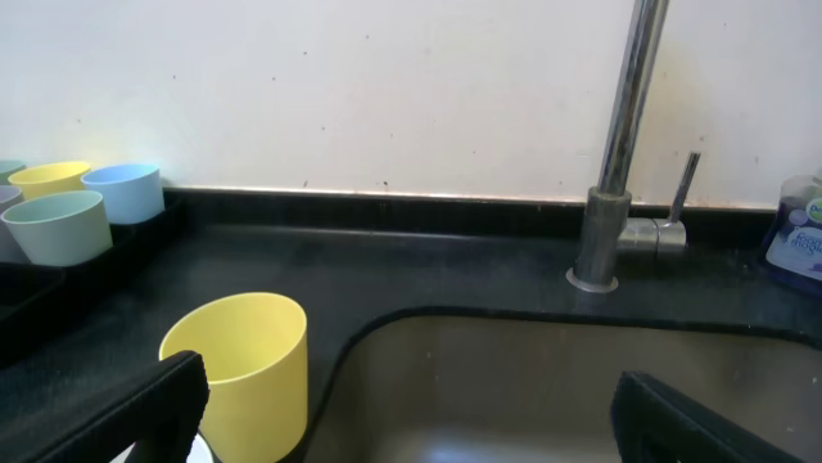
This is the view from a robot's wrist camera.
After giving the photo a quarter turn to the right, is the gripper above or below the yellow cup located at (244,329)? below
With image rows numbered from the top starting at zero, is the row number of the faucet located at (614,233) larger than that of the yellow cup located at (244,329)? no
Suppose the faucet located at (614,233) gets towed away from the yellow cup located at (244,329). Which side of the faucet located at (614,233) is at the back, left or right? left
